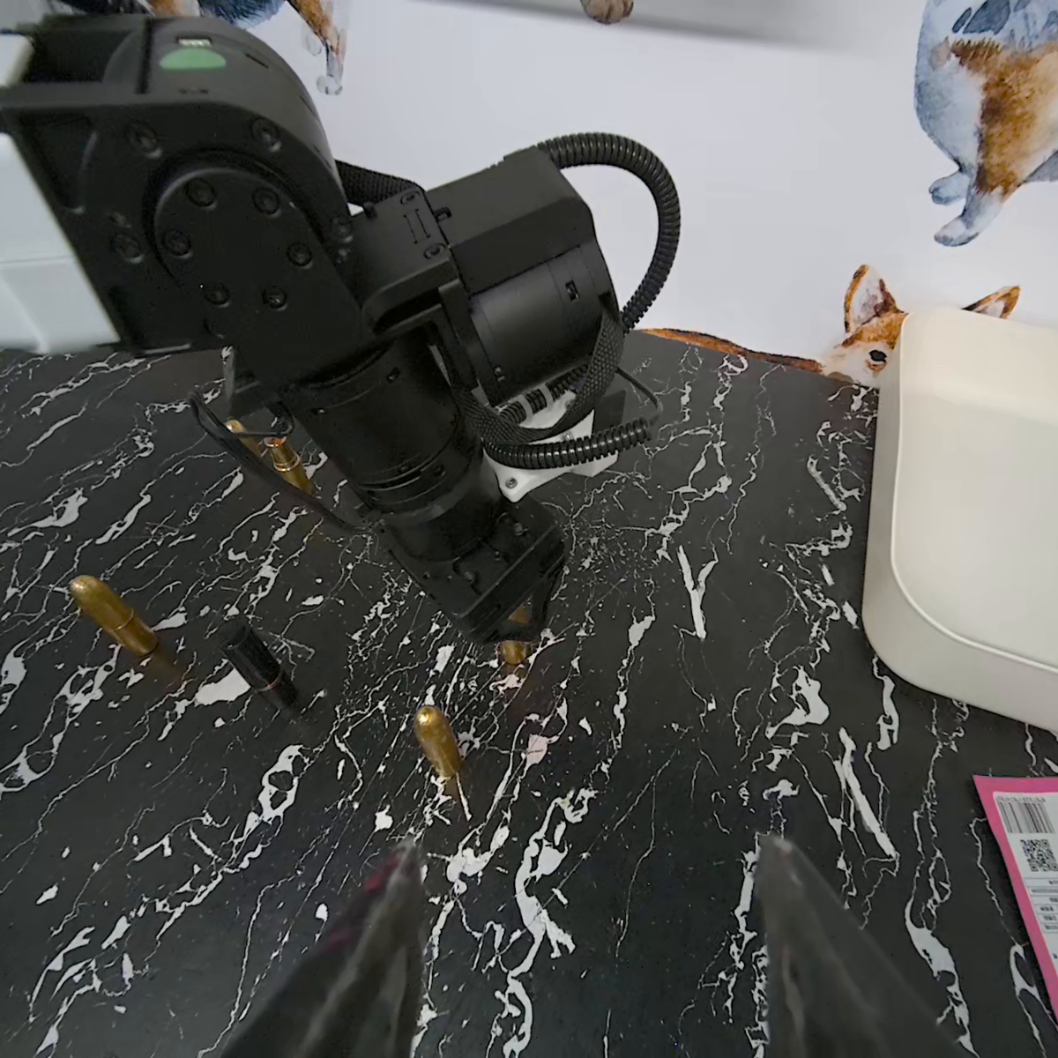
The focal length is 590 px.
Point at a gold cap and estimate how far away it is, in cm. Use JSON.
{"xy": [95, 597], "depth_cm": 37.0}
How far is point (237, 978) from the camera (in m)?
0.305
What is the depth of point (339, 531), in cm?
48.2
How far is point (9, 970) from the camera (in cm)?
30.6
